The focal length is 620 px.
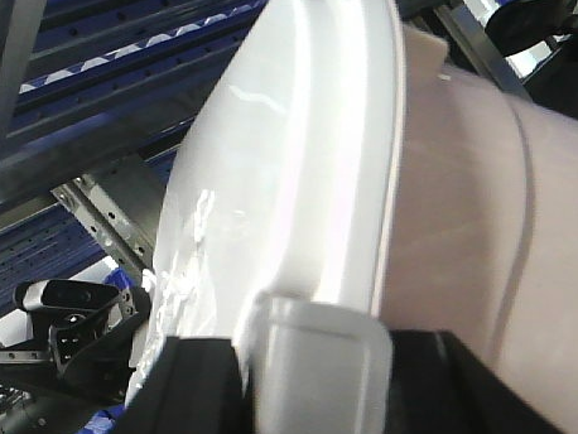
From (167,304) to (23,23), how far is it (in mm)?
164

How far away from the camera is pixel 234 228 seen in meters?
0.147

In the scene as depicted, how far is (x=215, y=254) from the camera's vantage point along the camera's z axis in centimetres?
16.0

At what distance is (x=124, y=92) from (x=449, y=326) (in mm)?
516

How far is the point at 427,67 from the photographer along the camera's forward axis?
0.132m

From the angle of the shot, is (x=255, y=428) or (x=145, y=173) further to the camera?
(x=145, y=173)

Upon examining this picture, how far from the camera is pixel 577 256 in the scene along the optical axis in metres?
0.135

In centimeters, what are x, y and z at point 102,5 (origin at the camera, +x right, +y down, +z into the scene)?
(-13.5, -15.4, 45.9)

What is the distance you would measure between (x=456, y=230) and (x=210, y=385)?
0.061 meters

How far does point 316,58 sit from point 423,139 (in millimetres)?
28

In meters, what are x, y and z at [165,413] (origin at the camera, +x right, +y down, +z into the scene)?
(-0.017, 0.027, 0.087)

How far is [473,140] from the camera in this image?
135 mm

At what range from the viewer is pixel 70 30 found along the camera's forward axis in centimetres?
45.3

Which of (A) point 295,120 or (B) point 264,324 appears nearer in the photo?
(B) point 264,324

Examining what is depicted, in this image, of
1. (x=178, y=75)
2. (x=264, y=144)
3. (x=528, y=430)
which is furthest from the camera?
(x=178, y=75)

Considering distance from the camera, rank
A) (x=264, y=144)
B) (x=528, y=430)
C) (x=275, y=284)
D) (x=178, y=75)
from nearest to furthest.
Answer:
(x=528, y=430) < (x=275, y=284) < (x=264, y=144) < (x=178, y=75)

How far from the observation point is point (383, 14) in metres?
0.122

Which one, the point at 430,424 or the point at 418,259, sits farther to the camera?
the point at 418,259

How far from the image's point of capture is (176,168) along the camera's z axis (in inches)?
11.07

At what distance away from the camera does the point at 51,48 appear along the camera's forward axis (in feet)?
1.474

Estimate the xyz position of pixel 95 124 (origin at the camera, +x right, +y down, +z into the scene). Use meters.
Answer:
(-0.177, -0.085, 0.577)

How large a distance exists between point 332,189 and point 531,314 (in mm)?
55
